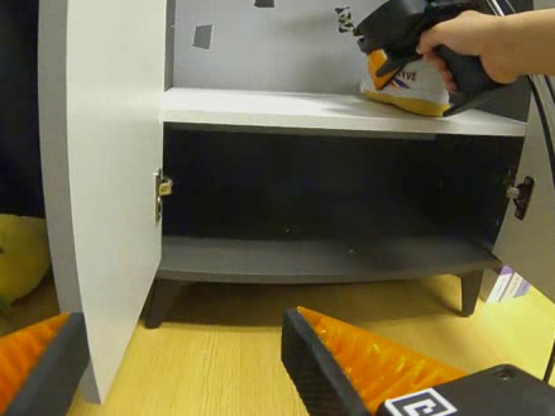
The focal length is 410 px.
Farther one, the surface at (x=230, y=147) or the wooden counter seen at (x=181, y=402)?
The surface at (x=230, y=147)
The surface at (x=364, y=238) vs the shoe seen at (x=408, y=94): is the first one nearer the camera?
No
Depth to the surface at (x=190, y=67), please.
About 0.634 m
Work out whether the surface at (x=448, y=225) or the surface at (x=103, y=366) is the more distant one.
The surface at (x=448, y=225)
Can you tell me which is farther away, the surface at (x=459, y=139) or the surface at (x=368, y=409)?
The surface at (x=459, y=139)
